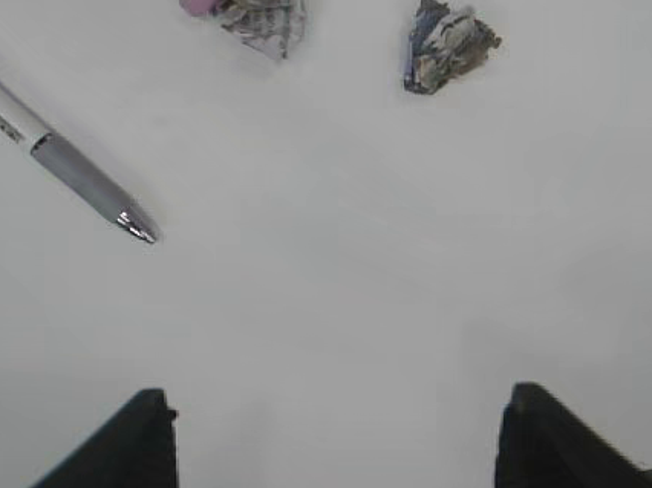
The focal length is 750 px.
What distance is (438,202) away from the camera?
30.1cm

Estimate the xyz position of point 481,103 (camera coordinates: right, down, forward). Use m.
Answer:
(0.061, -0.056, 0.296)

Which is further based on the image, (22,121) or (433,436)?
(433,436)

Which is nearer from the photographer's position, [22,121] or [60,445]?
[22,121]

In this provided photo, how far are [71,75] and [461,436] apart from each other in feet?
0.699

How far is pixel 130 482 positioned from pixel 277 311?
8.30 inches

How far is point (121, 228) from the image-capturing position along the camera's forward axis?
29.1 centimetres

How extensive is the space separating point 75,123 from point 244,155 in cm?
6.6

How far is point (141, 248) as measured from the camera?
11.83 inches

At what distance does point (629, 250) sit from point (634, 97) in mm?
61

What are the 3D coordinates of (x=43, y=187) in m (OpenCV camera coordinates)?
(-0.110, -0.022, 0.296)

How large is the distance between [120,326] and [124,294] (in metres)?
0.013

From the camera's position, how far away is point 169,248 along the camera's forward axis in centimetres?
30.1

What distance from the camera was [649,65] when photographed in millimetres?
296

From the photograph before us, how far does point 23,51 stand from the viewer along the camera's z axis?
0.290 m

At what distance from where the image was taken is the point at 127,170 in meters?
0.297

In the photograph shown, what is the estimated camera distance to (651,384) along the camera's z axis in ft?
1.025

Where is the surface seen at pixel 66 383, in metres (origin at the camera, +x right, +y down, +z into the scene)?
(-0.105, 0.056, 0.306)

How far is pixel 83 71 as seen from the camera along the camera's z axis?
292mm

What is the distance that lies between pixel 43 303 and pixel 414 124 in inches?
6.43
